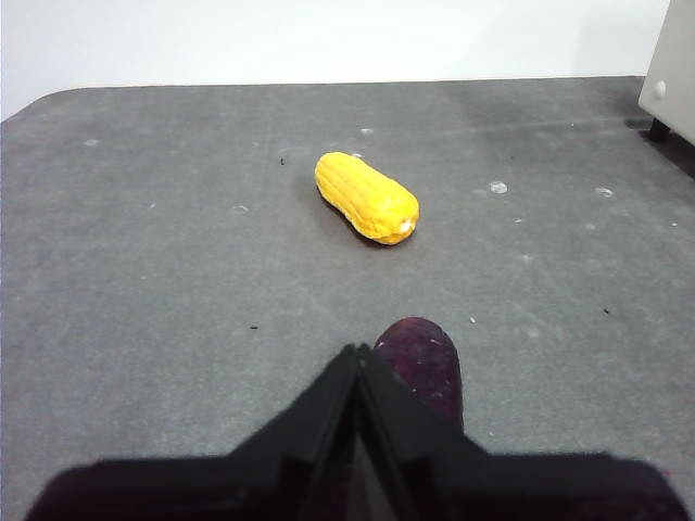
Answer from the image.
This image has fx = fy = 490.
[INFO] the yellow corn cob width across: 47 mm
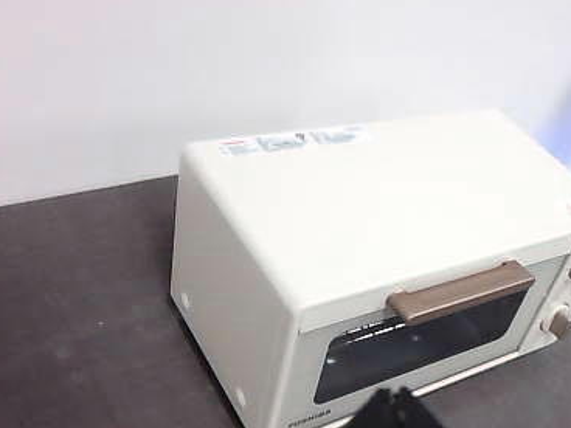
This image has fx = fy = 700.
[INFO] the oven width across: 269 mm
